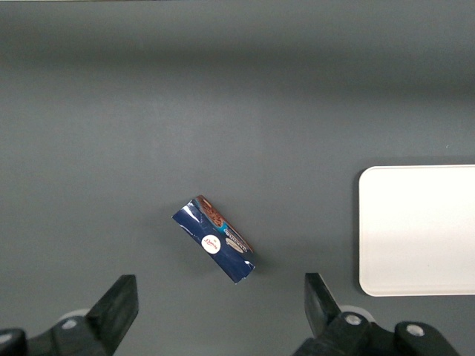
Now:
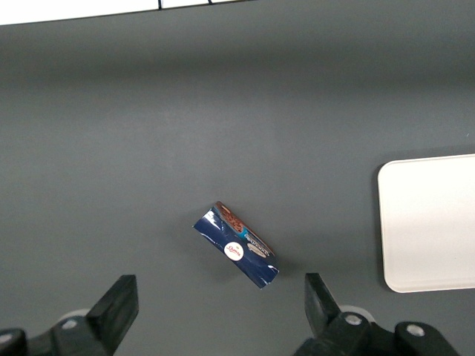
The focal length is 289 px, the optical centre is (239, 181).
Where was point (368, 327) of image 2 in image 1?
on the gripper
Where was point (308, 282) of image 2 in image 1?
on the gripper
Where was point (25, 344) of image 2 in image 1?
on the gripper
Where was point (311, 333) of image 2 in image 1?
on the gripper
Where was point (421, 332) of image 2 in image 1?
on the gripper
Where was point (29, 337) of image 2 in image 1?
on the gripper
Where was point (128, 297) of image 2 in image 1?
on the gripper
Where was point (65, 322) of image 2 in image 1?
on the gripper
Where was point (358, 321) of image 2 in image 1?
on the gripper
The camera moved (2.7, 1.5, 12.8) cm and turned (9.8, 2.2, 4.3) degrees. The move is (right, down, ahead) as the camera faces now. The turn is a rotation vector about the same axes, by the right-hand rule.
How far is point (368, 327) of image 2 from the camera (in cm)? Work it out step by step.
Same point in image 1: it moves with the camera, so can't triangulate
Estimated depth: about 10.0 cm
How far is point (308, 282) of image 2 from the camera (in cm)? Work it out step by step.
Same point in image 1: it moves with the camera, so can't triangulate
Estimated depth: about 13.9 cm
